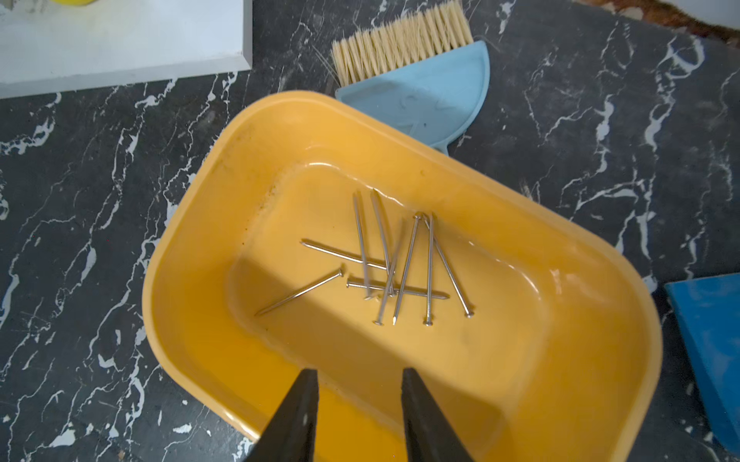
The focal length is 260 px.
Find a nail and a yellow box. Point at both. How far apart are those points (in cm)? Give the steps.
Nail: pixel (337, 273), depth ≈ 19.9 cm
Yellow box: pixel (540, 372), depth ≈ 17.0 cm
Offset across the image ≈ 14.7 cm
Depth offset = 19.9 − 17.0 = 2.9 cm
Straight-line distance = √(offset across the image² + depth offset²) = √(14.7² + 2.9²) = 15.0 cm
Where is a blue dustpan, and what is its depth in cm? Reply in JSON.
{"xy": [425, 98], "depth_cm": 21.0}
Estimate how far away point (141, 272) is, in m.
0.220
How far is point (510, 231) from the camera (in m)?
0.156
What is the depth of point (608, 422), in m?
0.122
